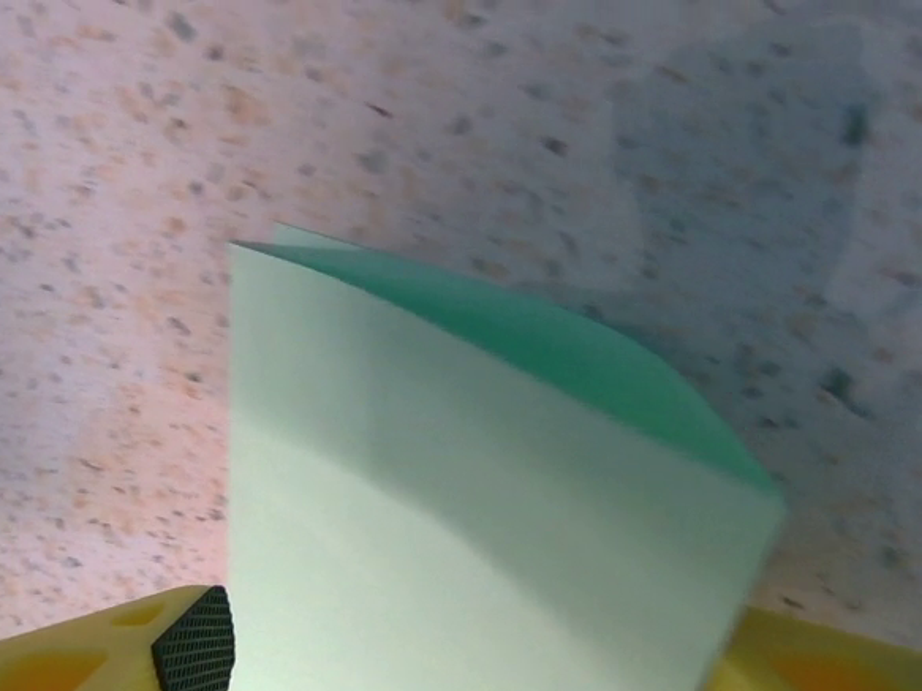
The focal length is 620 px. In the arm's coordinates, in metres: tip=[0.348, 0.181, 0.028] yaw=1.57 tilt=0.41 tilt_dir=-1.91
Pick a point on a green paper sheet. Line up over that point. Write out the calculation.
Green paper sheet: at (502, 533)
Spot straight below the gripper: (466, 550)
Error right in the image ≈ 0.006 m
Error up in the image ≈ 0.006 m
Image right, in the arm's axes = (cos(yaw), sin(yaw)) = (cos(1.57), sin(1.57)) = (0.001, 1.000)
Image up, in the arm's axes = (-sin(yaw), cos(yaw)) = (-1.000, 0.001)
Move = error right × image right + error up × image up = 0.006 × (0.001, 1.000) + 0.006 × (-1.000, 0.001) = (-0.006, 0.006) m
Target = tip + move = (0.348, 0.181) + (-0.006, 0.006) = (0.342, 0.187) m
Distance to move = √((-0.006)² + 0.006²) = 0.008 m
Lined up to begin with (within 0.02 m)? 0.008 < 0.02, so yes
